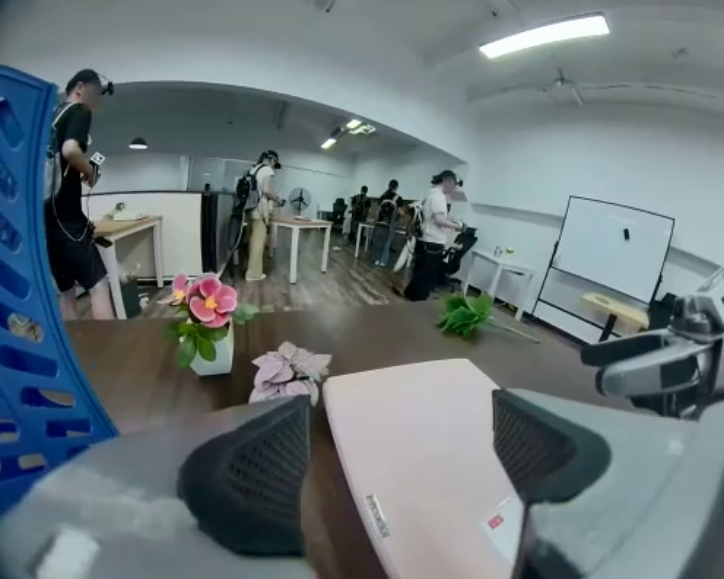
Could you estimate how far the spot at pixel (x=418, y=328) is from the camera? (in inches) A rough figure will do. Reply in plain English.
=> The distance between the lens and the spot at pixel (x=418, y=328) is 20 in.
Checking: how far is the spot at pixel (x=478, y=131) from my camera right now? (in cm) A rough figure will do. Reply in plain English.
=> Relative to the camera, the spot at pixel (x=478, y=131) sits at a depth of 278 cm.
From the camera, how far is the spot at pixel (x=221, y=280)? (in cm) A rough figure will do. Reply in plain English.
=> In this image, the depth of the spot at pixel (x=221, y=280) is roughly 239 cm.
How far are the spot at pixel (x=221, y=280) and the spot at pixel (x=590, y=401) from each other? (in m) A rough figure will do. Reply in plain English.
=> The straight-line distance between the spot at pixel (x=221, y=280) and the spot at pixel (x=590, y=401) is 2.98 m.
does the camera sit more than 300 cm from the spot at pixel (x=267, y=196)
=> nope
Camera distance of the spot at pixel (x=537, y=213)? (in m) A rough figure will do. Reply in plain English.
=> The distance from the camera to the spot at pixel (x=537, y=213) is 2.18 m.
